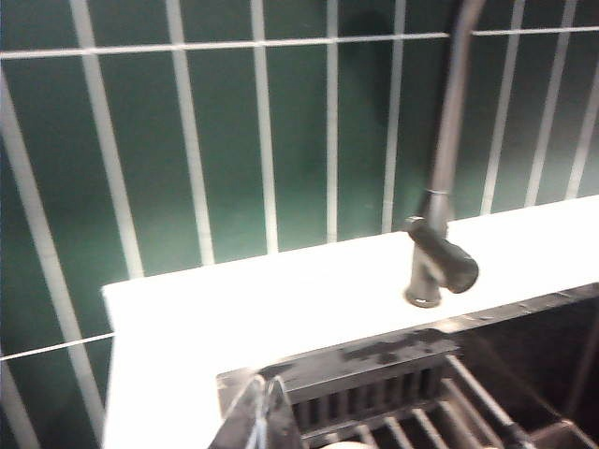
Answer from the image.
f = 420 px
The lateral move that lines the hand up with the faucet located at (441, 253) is 137 mm to the right.
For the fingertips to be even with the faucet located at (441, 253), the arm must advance 286 mm.
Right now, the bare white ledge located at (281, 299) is 434 mm from the gripper tips.
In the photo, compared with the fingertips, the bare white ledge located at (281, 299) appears higher.
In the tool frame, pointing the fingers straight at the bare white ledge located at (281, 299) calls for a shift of 27 mm to the left and 256 mm down.
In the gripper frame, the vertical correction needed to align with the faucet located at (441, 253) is 146 mm down.
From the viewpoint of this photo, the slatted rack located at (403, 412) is 447 mm away.
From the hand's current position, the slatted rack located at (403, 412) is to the right.
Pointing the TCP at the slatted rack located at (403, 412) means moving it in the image down.
